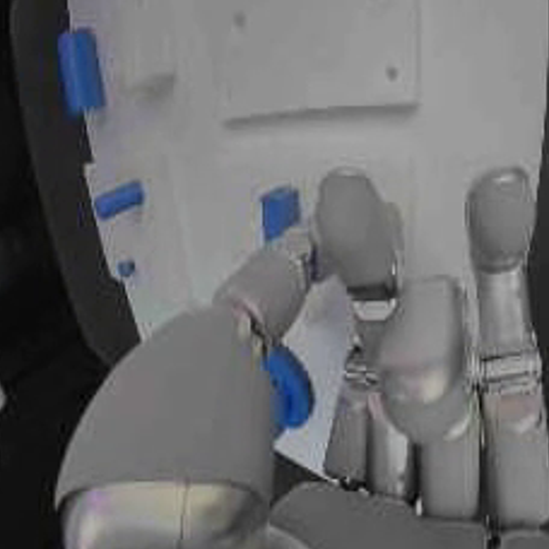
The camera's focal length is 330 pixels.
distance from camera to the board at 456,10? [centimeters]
10.0 cm
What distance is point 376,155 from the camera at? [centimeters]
13.9 cm
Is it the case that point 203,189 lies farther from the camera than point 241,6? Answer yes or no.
Yes
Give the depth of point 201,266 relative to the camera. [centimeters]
24.5 cm
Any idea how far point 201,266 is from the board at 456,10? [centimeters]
20.7 cm
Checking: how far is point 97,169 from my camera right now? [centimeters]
30.1 cm
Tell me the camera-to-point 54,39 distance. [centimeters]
31.8 cm
